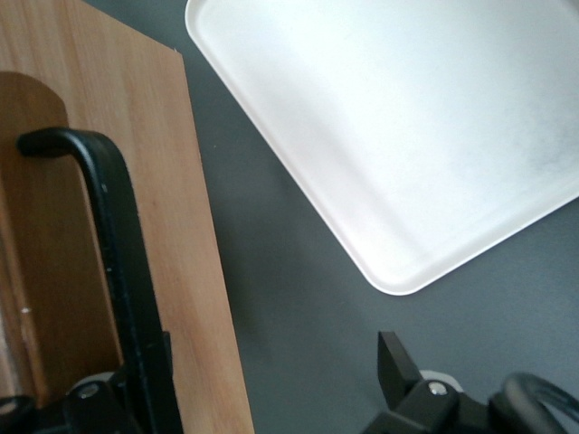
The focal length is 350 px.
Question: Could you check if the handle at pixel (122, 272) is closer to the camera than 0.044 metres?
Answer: no

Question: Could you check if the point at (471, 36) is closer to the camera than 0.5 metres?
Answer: yes

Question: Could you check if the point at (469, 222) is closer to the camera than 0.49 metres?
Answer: yes

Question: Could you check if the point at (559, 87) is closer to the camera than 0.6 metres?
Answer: yes

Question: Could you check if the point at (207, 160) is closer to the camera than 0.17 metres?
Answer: no

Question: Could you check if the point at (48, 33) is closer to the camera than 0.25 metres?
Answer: yes

